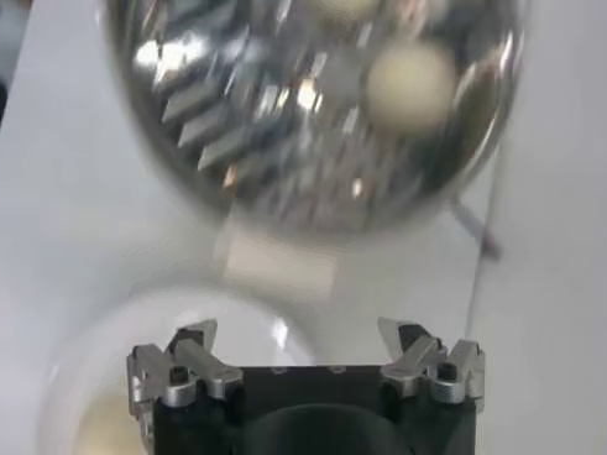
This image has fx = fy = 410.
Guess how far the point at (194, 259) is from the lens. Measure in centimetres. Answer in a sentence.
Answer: The estimated depth of the point at (194, 259) from the camera is 45.3 cm.
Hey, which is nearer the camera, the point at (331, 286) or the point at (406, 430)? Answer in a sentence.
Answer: Comparing the point at (331, 286) with the point at (406, 430), the nearer to the camera is the point at (406, 430).
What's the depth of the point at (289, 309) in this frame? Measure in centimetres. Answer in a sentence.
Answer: Along the camera's viewing axis, the point at (289, 309) is 47.9 cm out.
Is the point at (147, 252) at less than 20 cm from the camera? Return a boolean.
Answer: False
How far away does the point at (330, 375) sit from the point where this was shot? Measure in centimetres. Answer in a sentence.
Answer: Seen from the camera, the point at (330, 375) lies at a depth of 16.1 cm.
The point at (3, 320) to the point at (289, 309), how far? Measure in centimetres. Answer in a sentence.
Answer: The real-world distance between the point at (3, 320) and the point at (289, 309) is approximately 30.5 cm.
